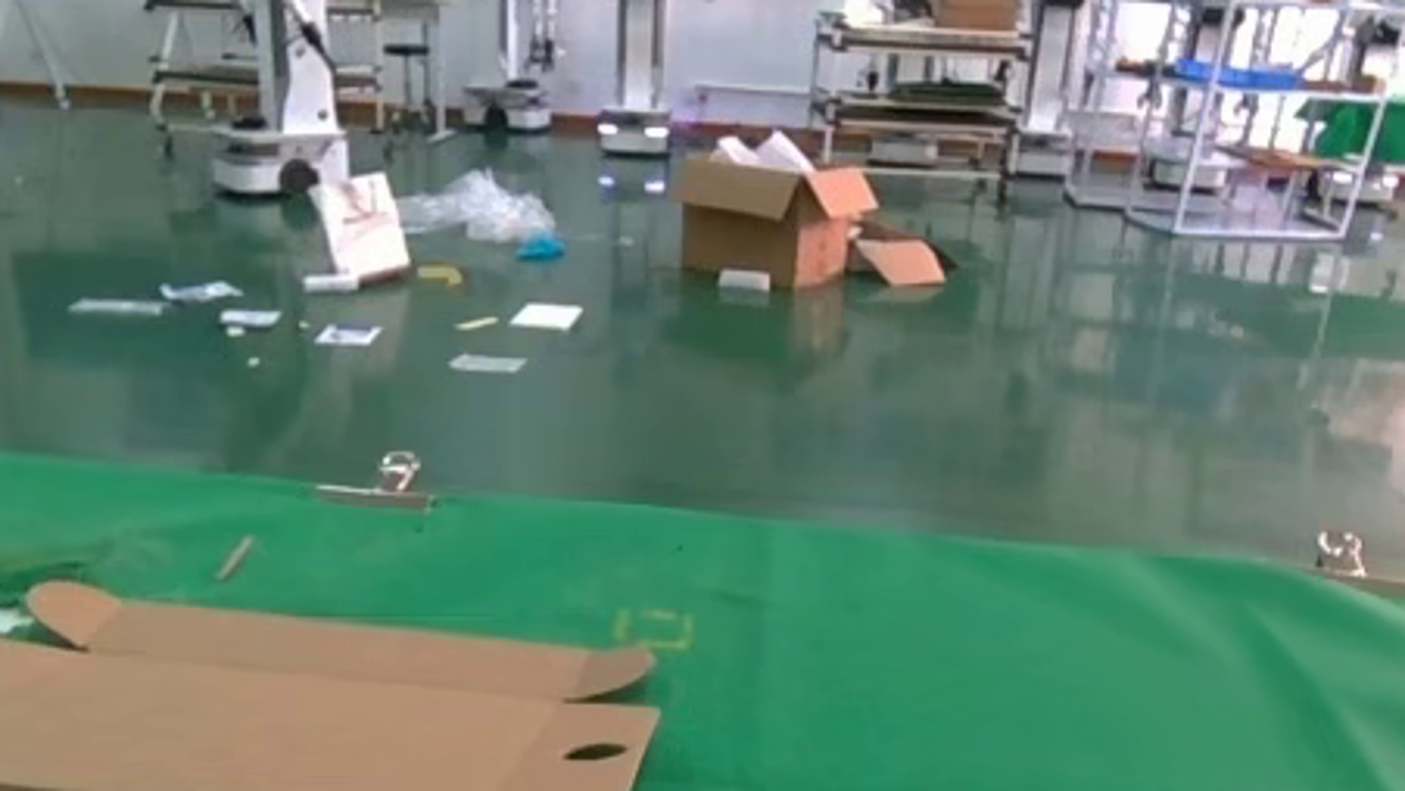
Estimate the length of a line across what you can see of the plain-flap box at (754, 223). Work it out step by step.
Actual size ≈ 55.6 cm
Edges: (684, 218), (849, 230)
Size in the image = sqrt((849 - 684)^2 + (230 - 218)^2) = 165 px
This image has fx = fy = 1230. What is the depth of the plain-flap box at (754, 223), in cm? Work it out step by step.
Distance from the camera = focal length * actual size / size in the image = 1230 * 55.6 / 165 = 414.5 cm
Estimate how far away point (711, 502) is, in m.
2.589
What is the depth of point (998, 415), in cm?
313.6
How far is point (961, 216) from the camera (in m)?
5.053
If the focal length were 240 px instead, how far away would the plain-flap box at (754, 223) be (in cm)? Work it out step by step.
Distance from the camera = focal length * actual size / size in the image = 240 * 55.6 / 165 = 80.9 cm
